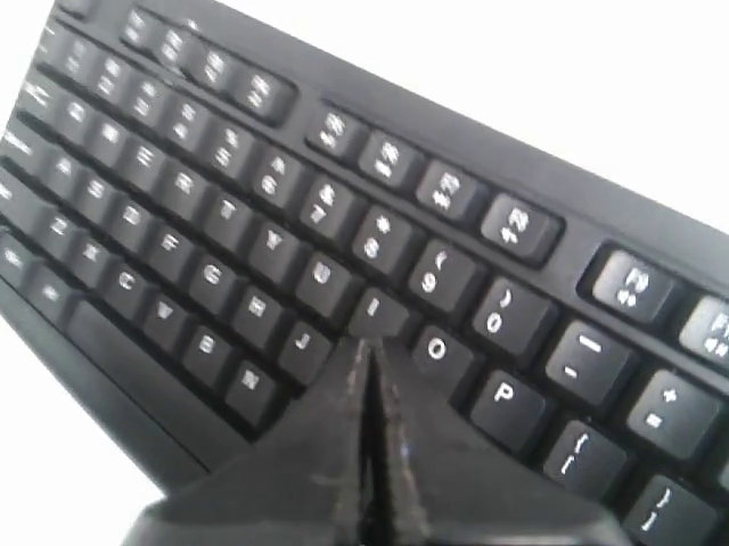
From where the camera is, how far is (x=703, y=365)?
0.392 feet

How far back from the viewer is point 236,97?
0.172 metres

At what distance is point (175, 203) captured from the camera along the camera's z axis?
0.589 feet

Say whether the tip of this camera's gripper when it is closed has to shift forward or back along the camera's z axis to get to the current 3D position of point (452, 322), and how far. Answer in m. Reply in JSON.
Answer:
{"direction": "forward", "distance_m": 0.021}

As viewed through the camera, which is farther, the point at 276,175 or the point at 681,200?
the point at 276,175

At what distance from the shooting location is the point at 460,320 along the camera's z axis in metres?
0.140

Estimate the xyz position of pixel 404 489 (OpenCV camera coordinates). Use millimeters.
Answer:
(4, 26, 61)

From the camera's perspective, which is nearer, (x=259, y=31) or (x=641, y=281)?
(x=641, y=281)

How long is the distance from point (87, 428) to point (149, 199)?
9.3 centimetres

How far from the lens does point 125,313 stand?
18.5 centimetres

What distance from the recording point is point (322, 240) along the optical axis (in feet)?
0.519

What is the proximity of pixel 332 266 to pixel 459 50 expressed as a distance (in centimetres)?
7.8

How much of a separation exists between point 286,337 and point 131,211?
0.236ft

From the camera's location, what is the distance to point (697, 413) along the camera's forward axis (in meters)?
0.118

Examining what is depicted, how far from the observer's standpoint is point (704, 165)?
5.70 inches

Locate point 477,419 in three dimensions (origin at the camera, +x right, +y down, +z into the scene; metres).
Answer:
(0.027, 0.041, 0.135)

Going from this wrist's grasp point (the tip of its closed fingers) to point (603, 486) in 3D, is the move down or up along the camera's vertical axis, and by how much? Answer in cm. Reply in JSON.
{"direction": "down", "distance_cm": 1.8}

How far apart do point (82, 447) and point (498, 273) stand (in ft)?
0.559

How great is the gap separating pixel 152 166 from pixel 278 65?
0.054m

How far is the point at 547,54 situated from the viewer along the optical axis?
0.536 feet

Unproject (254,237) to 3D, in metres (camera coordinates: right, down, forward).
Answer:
(-0.033, -0.004, 0.167)

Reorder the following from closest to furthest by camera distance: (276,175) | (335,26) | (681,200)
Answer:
1. (681,200)
2. (276,175)
3. (335,26)

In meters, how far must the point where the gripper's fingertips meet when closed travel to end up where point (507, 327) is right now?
0.039

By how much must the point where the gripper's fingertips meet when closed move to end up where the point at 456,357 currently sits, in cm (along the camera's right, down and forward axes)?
(2.1, -0.7, 1.9)

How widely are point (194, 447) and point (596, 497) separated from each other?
11.3 cm

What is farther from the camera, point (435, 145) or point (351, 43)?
point (351, 43)

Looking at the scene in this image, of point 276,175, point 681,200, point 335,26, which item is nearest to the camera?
point 681,200
